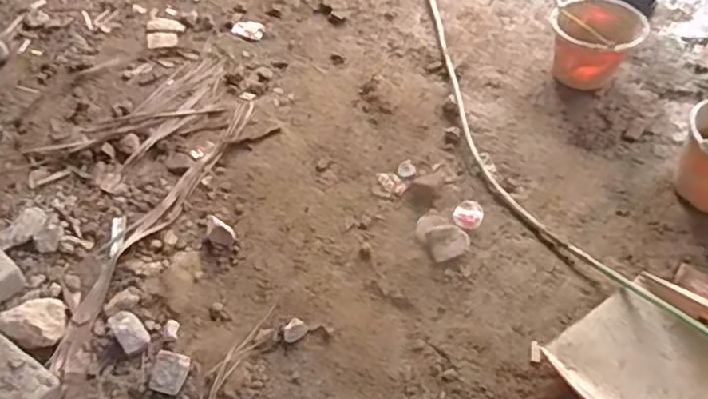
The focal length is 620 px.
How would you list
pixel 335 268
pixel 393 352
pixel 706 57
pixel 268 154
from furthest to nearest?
pixel 706 57 → pixel 268 154 → pixel 335 268 → pixel 393 352

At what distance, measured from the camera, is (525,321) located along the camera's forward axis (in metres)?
1.630

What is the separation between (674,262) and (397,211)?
75.3 centimetres

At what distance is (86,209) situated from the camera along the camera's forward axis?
189.5 cm

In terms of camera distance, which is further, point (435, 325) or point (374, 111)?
point (374, 111)

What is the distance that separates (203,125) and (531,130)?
1061 mm

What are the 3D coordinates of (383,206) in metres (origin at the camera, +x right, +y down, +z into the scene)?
(0.088, 0.023, 1.890)

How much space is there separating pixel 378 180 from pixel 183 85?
0.785 m

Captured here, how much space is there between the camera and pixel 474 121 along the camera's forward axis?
80.69 inches

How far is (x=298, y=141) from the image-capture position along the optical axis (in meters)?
2.023

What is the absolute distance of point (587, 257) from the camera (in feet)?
5.665

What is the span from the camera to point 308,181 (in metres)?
1.938

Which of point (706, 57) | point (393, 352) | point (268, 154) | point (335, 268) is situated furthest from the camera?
point (706, 57)

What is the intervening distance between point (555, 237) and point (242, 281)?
0.890m

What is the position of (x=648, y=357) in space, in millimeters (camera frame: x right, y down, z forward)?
(719, 386, 1554)

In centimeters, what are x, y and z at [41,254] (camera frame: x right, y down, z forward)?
(-92.3, 16.2, 179.0)

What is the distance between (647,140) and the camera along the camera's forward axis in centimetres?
201.6

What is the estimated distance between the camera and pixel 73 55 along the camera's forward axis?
88.99 inches

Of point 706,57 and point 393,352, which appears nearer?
point 393,352

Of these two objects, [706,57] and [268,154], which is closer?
[268,154]

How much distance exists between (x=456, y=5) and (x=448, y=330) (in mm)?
1306

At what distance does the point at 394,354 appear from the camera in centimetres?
161.1

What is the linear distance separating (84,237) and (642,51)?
1.960 m
